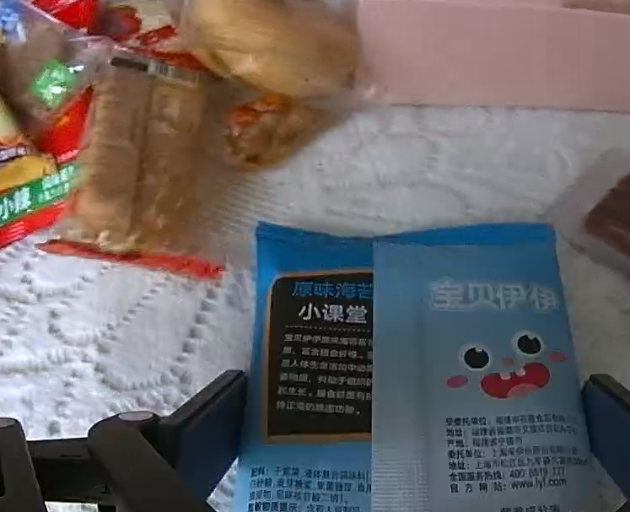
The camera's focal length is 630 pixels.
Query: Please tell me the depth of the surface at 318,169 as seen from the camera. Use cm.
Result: 23.5 cm
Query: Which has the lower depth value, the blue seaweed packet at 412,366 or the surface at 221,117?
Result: the blue seaweed packet at 412,366
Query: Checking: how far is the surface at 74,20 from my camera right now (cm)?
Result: 24.6 cm
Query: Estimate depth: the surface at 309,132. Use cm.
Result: 24.9 cm
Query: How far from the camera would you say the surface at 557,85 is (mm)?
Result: 252 mm
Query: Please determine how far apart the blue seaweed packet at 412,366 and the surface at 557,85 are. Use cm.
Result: 16.8 cm
